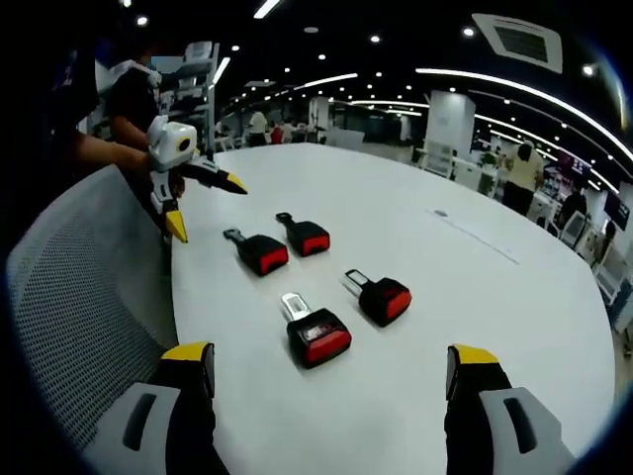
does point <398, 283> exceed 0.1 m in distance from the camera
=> Yes
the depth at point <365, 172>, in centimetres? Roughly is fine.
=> About 80 cm from the camera.
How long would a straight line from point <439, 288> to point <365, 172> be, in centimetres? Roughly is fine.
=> The distance is about 64 cm.
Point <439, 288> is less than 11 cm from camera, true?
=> No
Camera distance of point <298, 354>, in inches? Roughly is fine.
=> It's about 7 in away.
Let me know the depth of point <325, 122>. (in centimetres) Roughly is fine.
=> 539 cm.
